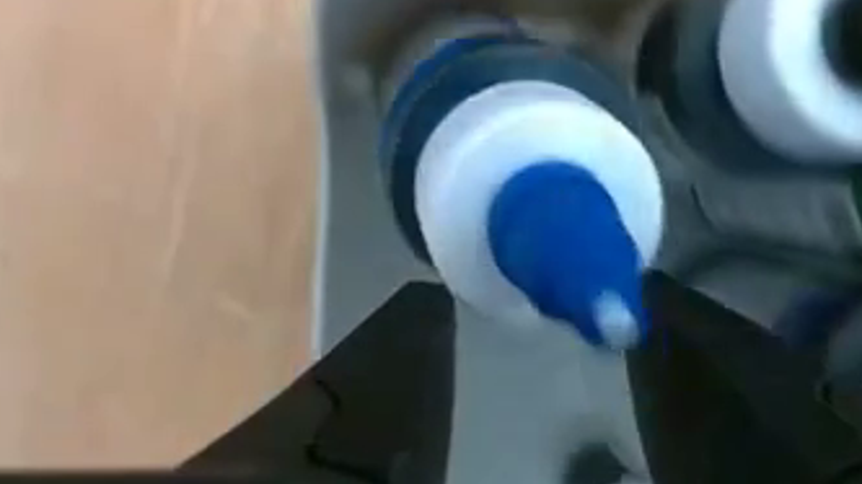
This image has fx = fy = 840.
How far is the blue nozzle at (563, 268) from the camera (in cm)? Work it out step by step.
Physical size: about 1.2 cm
Edge pixels: (531, 301), (617, 215)
Size in the image = sqrt((617 - 531)^2 + (301 - 215)^2) = 122 px
Distance = focal length * physical size / size in the image = 840 * 1.2 / 122 = 8.3 cm
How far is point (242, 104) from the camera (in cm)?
18.8
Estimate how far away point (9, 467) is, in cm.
18.1
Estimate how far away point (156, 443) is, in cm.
18.3
